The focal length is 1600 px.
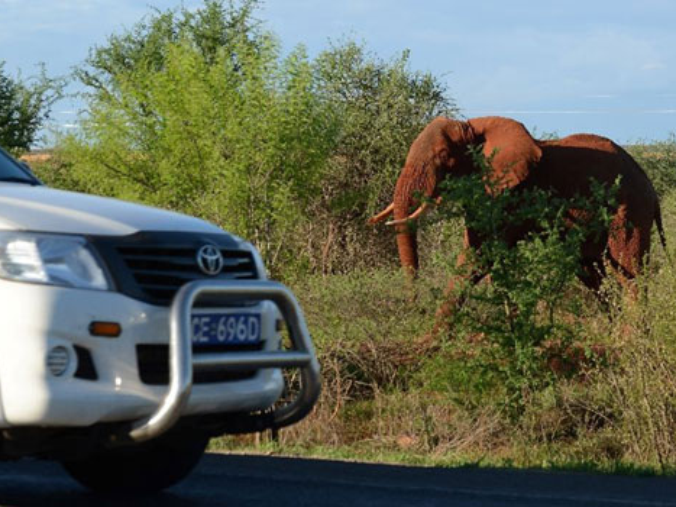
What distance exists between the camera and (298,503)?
7922 millimetres

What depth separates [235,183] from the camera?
19826 mm

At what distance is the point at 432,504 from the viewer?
799 centimetres

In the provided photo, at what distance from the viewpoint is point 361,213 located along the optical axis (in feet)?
94.2

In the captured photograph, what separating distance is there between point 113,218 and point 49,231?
0.42 m

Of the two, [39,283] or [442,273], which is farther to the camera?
[442,273]

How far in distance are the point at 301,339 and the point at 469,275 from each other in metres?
6.65

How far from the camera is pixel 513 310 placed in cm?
1367

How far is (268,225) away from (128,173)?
3956 millimetres

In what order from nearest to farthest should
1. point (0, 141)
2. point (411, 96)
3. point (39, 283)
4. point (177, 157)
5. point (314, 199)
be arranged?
point (39, 283), point (177, 157), point (314, 199), point (411, 96), point (0, 141)

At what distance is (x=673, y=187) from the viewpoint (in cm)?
4095

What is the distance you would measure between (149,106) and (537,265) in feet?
35.1

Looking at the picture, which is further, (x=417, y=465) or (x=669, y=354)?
(x=669, y=354)

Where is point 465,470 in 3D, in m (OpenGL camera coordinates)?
(0.78, -1.33, -9.87)

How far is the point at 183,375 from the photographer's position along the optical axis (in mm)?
6284

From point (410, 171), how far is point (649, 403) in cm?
937

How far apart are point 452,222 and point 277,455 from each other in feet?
44.7

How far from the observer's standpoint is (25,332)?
6108 mm

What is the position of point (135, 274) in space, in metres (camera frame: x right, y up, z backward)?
(-0.82, -0.08, -6.46)

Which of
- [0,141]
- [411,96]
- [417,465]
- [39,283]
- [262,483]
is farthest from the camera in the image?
[0,141]

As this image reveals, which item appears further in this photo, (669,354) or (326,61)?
(326,61)

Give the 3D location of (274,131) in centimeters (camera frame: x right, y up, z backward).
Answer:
(-83, 160, -2095)

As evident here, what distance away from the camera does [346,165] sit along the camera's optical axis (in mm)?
29500
